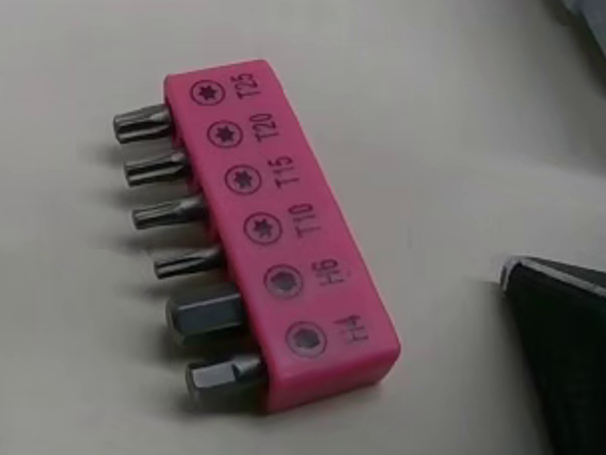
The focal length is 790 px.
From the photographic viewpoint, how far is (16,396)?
0.294ft

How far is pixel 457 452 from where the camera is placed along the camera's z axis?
0.307 feet

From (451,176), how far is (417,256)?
14 millimetres

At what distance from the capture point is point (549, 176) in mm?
115

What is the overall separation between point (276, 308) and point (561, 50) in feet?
0.22

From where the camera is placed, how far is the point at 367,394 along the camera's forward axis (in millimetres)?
95

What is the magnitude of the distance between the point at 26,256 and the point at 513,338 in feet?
0.21

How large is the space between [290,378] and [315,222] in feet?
0.07

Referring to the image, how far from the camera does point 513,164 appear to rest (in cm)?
11.6

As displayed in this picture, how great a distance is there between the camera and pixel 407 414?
9.5 centimetres

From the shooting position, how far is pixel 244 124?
0.10 m

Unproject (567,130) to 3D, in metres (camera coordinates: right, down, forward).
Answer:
(0.038, -0.014, 0.120)

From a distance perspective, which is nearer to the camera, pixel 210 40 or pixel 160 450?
pixel 160 450

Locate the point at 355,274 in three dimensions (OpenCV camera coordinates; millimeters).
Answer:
(6, 5, 94)

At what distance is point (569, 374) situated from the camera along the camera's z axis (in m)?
0.09

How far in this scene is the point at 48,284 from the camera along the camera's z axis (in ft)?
0.32

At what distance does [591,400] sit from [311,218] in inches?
1.43

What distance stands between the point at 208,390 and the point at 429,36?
0.07 meters

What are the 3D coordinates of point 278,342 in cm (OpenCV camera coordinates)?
(-0.3, 1.3, 8.8)
